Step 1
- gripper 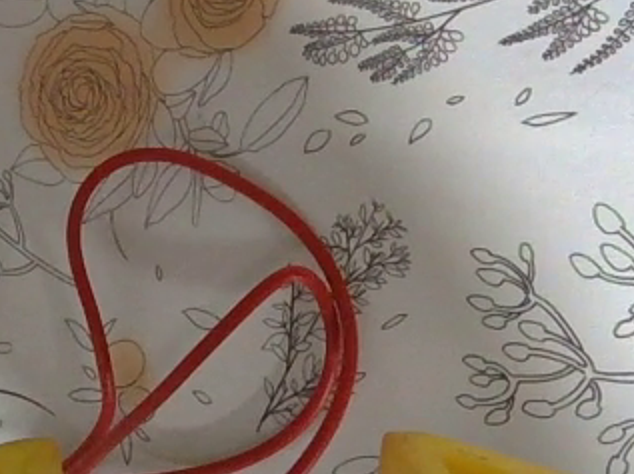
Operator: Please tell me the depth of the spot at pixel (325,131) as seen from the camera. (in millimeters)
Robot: 165 millimetres.
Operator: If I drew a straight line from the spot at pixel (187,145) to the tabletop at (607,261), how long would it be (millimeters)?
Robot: 89 millimetres.
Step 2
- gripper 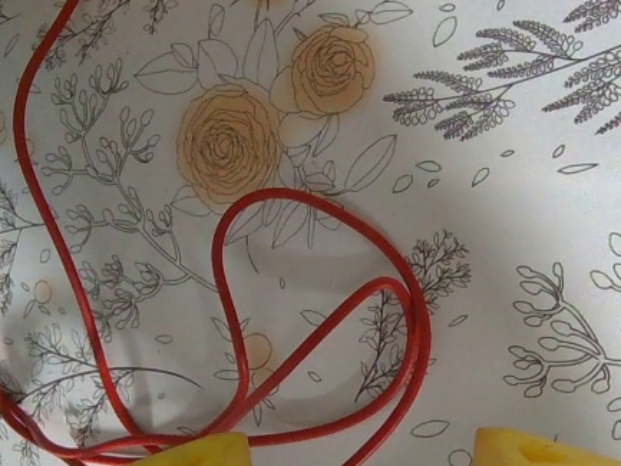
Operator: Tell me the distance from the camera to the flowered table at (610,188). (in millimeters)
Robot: 131 millimetres.
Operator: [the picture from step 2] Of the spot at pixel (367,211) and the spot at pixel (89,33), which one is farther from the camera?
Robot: The spot at pixel (89,33).
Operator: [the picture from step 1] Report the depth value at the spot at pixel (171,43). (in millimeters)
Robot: 174 millimetres.
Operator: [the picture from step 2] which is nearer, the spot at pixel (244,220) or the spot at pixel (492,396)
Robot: The spot at pixel (492,396).
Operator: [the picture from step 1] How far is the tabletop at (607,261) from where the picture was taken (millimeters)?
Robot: 152 millimetres.
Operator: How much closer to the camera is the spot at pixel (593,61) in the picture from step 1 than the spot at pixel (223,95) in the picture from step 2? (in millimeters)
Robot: 31 millimetres.
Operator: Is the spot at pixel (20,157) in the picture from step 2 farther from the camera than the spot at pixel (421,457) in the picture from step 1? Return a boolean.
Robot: True
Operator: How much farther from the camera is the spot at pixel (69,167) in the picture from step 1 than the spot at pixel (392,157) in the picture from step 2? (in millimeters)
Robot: 28 millimetres.
